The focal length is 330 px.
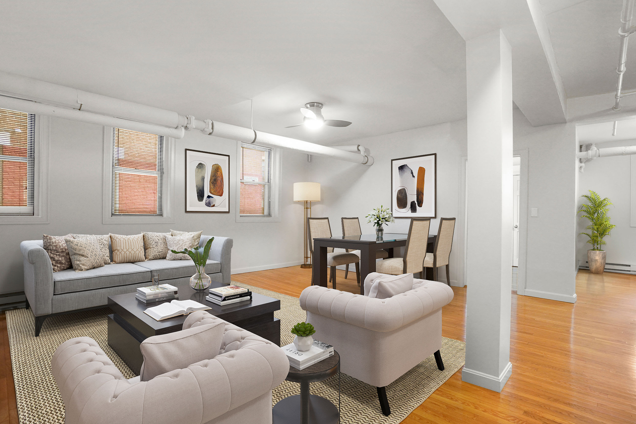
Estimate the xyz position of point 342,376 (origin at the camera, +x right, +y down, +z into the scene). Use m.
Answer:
(0.17, 1.14, 2.26)

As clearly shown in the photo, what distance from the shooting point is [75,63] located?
3.22 meters

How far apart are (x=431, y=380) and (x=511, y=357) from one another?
853 mm

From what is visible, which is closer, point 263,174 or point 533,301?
point 533,301

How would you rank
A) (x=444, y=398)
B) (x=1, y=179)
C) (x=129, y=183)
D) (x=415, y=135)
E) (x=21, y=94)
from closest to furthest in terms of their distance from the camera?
(x=444, y=398)
(x=21, y=94)
(x=1, y=179)
(x=129, y=183)
(x=415, y=135)

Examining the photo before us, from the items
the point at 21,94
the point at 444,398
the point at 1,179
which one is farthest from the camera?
the point at 1,179

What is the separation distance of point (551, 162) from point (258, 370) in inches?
194

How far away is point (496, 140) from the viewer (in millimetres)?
2196

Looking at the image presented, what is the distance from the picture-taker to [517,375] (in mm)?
2333

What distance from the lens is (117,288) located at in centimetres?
352

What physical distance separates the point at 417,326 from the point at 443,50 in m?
2.39

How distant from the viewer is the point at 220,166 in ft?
19.3

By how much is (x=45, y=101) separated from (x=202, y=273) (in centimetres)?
222

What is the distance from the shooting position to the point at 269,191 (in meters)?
6.82

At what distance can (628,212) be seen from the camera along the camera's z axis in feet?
21.7

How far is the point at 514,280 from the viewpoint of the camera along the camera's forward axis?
5.53 metres

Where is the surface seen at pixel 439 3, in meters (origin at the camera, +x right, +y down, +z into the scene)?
(0.73, -1.25, 2.06)

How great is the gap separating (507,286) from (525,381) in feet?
2.15

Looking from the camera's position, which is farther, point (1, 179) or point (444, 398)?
point (1, 179)

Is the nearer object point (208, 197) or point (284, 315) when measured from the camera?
point (284, 315)

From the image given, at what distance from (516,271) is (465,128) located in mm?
3048

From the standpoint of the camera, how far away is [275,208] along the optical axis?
22.3ft

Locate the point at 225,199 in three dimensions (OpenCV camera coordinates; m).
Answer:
(-1.67, -0.21, 5.95)
